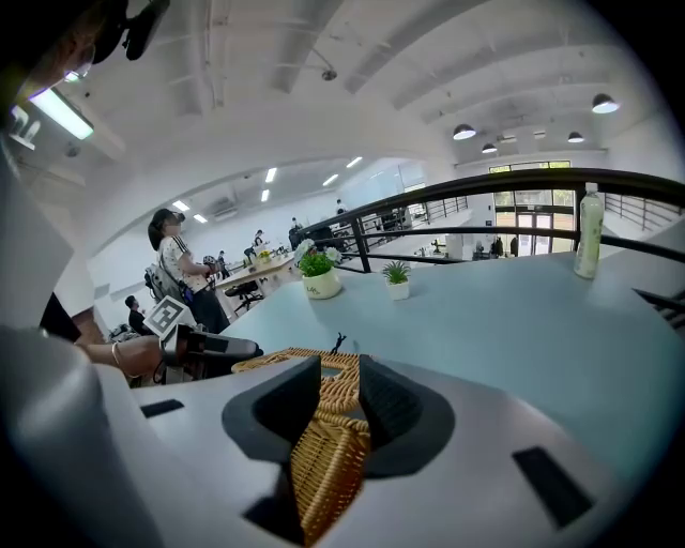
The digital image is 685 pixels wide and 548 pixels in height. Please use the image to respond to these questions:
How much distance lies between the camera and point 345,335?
318 millimetres

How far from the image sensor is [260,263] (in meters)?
2.058

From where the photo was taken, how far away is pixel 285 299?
60.7cm

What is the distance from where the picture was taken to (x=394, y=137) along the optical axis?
123.16 inches

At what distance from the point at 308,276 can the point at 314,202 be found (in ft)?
19.185

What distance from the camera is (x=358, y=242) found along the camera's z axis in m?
1.400

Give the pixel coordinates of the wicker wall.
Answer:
(320, 471)

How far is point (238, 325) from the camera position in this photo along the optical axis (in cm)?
51.0

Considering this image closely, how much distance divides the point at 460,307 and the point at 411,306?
10.2 cm

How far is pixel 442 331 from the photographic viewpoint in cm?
24.3

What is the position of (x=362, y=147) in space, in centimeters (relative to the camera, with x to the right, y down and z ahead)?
(44.5, -275.8, 281.2)

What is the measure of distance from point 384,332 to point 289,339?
220 millimetres

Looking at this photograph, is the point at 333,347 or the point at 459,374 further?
the point at 333,347

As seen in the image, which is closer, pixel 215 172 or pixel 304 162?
pixel 215 172

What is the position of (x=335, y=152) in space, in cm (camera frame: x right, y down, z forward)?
(-10.3, -236.5, 256.5)

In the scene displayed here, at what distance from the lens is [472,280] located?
332 millimetres

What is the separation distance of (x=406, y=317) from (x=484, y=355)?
0.519 feet

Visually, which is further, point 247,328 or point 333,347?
point 247,328

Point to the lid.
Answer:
(339, 395)
